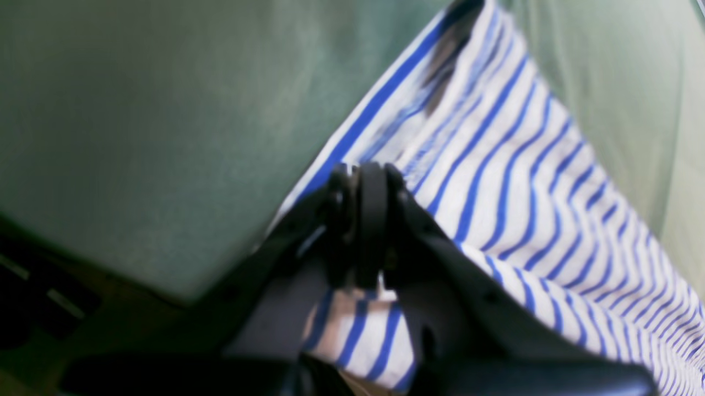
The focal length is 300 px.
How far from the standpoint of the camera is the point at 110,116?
10.0cm

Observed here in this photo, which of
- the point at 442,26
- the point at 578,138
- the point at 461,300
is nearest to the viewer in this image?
the point at 461,300

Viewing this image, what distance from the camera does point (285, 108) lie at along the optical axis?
0.408ft

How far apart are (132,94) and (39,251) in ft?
0.189

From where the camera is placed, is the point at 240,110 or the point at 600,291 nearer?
the point at 240,110

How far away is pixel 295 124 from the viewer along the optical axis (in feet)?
0.413

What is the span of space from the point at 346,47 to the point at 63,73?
10.4 centimetres

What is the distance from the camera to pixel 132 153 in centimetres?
10.2

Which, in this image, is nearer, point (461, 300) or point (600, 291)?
point (461, 300)

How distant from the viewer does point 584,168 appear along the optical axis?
20.1 cm

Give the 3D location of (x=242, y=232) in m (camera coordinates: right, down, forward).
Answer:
(-0.045, 0.012, 0.116)

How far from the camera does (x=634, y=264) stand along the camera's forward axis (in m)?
0.217

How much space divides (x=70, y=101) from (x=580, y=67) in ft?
0.939

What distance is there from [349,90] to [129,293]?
116 mm

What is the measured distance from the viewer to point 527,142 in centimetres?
18.0

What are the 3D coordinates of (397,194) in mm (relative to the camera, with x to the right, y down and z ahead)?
(13, -2, 98)

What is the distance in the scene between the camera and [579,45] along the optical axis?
0.213 metres

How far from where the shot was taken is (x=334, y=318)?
0.413 feet

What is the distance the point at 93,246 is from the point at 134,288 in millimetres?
18

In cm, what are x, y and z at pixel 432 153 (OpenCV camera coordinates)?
(3.7, -2.4, 15.0)

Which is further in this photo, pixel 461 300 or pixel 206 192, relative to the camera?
pixel 206 192

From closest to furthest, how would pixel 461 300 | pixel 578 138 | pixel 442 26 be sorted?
pixel 461 300
pixel 442 26
pixel 578 138

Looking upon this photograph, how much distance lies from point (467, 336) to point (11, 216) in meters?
0.132
